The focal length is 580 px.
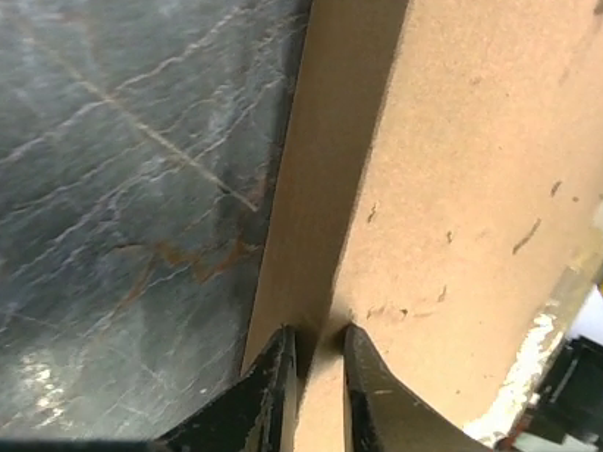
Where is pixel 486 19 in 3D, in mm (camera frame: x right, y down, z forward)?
(37, -41, 115)

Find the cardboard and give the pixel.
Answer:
(508, 159)

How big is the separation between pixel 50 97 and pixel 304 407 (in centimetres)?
9.7

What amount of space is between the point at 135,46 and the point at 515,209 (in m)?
0.111

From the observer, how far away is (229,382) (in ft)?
0.574

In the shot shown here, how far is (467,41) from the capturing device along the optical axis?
0.379ft

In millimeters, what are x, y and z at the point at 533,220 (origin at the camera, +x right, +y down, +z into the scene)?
(70, -2, 170)

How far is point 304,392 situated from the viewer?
5.69 inches

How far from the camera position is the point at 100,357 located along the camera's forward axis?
0.402 feet

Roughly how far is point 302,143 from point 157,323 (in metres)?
0.053

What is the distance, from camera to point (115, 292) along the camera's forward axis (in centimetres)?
11.8

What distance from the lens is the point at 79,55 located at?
0.292ft

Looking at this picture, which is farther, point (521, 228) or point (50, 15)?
point (521, 228)

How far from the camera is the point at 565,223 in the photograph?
183mm

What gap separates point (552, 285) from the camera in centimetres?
20.2

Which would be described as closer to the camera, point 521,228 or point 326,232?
point 326,232

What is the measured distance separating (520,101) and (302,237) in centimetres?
6.0
